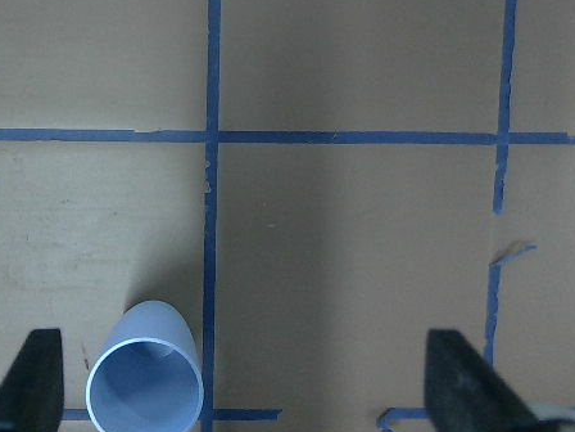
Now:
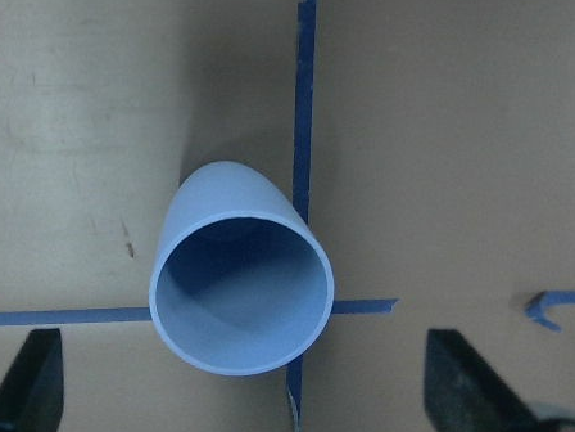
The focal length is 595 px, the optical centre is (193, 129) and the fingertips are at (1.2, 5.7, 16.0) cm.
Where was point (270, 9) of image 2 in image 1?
[185, 196]
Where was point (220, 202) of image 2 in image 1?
[139, 329]
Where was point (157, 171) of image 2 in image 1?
[107, 306]
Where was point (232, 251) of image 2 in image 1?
[150, 366]
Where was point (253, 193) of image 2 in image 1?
[163, 324]
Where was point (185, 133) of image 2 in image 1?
[127, 279]
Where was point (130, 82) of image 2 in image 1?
[91, 243]
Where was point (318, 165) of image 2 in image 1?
[221, 306]
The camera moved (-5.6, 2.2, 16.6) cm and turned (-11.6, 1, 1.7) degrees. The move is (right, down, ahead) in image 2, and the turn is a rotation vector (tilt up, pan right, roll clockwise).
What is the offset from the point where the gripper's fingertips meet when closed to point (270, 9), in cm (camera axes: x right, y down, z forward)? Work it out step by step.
In image 1: (185, 196)
Lens distortion: small
With the camera's turn undone = (185, 196) rotated by (11.6, -1, -1.7) degrees = (175, 75)
Parallax in x = 175 − 270 = -95 px
Pixels from centre = 175 − 193 = -18 px
Depth = (focal length × move right − pixels from centre × move ahead) / parallax = (595 × (-5.6) − (-18) × 16.6) / (-95) = (-3332 − (-298.8)) / (-95) = -3033.2 / (-95) = 31.9 cm
Right of the camera = (x − centre x) × depth / focal length = (270 − 193) × 31.9 / 595 = 4.1 cm
Down from the camera = (y − centre y) × depth / focal length = (9 − 129) × 31.9 / 595 = -6.4 cm
From the fingertips = (right, down, depth) − fingertips = (4.1, -6.4, 31.9) − (1.2, 5.7, 16.0) = (2.9, -12.1, 15.9) cm
Between the fingers? no
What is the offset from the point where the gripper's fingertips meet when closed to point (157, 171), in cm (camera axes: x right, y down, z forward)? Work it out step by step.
In image 1: (107, 306)
Lens distortion: small
With the camera's turn undone = (107, 306) rotated by (11.6, -1, -1.7) degrees = (103, 183)
Parallax in x = 103 − 157 = -54 px
Pixels from centre = 103 − 193 = -90 px
Depth = (focal length × move right − pixels from centre × move ahead) / parallax = (595 × (-5.6) − (-90) × 16.6) / (-54) = (-3332 − (-1494)) / (-54) = -1838 / (-54) = 34.0 cm
Right of the camera = (x − centre x) × depth / focal length = (157 − 193) × 34.0 / 595 = -2.1 cm
Down from the camera = (y − centre y) × depth / focal length = (171 − 129) × 34.0 / 595 = 2.4 cm
From the fingertips = (right, down, depth) − fingertips = (-2.1, 2.4, 34.0) − (1.2, 5.7, 16.0) = (-3.3, -3.3, 18.0) cm
Between the fingers? no
